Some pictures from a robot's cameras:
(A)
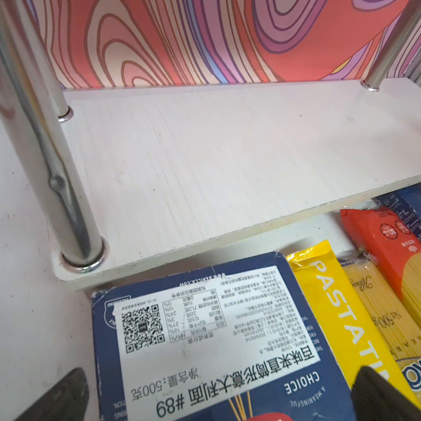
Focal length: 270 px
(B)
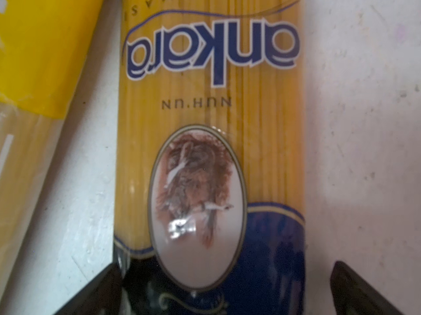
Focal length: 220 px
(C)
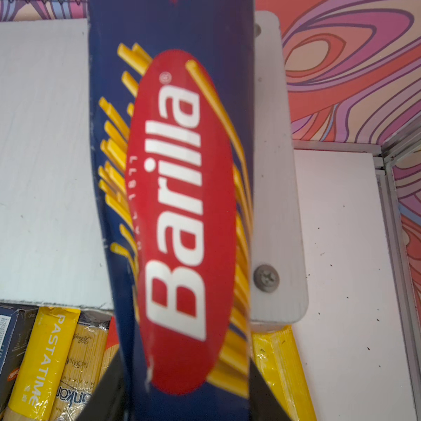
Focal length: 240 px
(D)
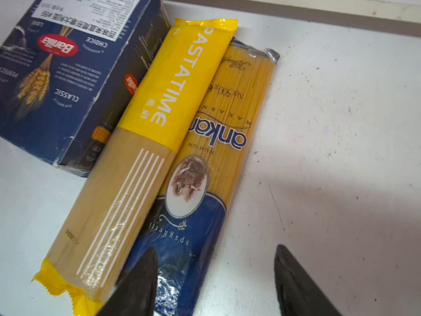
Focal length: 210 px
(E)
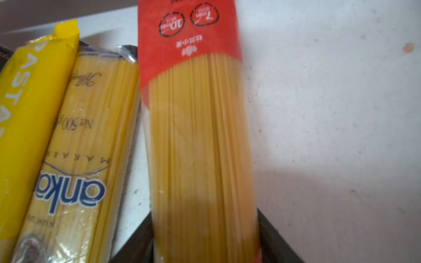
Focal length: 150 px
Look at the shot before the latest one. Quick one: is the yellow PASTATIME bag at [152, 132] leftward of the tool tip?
Yes
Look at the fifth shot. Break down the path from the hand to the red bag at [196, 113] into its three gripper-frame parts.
Should be 0.5 centimetres to the left, 5.9 centimetres up and 1.6 centimetres forward.
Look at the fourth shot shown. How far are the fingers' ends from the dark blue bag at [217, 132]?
The fingertips are 13.6 centimetres from the dark blue bag at [217, 132].
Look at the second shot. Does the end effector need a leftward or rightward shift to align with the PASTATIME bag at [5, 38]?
Looks like left.
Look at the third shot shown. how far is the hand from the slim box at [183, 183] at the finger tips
Approximately 6.5 centimetres.
